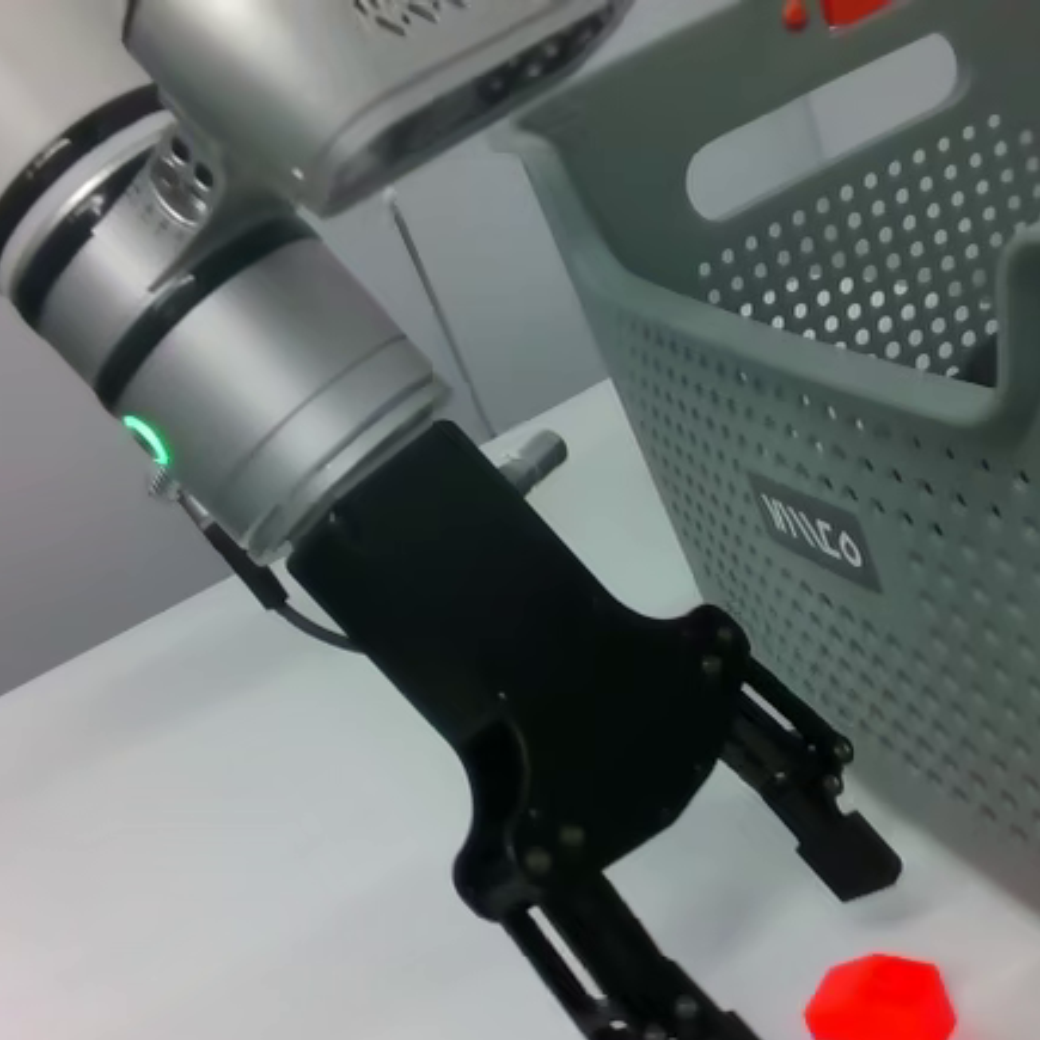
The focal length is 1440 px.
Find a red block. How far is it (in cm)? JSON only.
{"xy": [881, 1005], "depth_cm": 33.9}
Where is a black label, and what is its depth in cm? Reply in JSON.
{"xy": [811, 527], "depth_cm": 34.7}
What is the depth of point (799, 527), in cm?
35.4
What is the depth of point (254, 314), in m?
0.28
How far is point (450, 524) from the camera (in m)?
0.30
